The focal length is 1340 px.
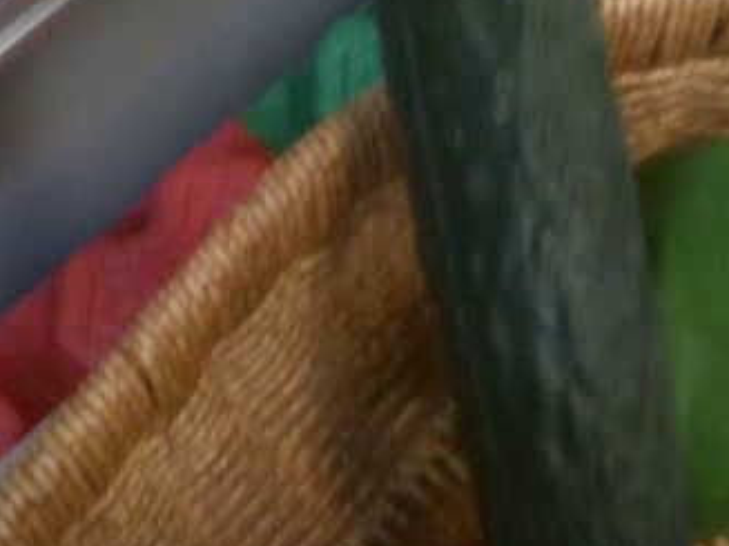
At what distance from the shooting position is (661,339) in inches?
8.89

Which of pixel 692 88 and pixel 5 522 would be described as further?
pixel 692 88

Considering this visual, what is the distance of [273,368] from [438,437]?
0.043 metres

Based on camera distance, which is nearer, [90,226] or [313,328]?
[313,328]

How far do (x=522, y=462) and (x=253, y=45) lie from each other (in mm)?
530

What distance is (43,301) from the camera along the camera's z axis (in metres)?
0.596

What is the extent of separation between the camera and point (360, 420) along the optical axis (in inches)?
11.27

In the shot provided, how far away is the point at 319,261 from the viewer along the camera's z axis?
0.270 meters

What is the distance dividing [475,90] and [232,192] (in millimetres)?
400

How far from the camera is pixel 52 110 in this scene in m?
0.610

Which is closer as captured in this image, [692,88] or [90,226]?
[692,88]

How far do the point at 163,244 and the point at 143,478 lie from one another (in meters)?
0.343

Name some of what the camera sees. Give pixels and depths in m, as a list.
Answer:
- cucumber (542, 319): 0.215 m

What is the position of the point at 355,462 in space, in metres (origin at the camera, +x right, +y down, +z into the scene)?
(-0.002, 0.041, 0.287)

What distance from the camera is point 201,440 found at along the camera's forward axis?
26.7cm

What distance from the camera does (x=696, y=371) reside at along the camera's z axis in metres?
0.245

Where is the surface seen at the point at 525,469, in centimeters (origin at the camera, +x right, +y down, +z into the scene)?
(2.6, 3.1, 21.4)

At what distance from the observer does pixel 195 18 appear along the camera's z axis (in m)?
0.656
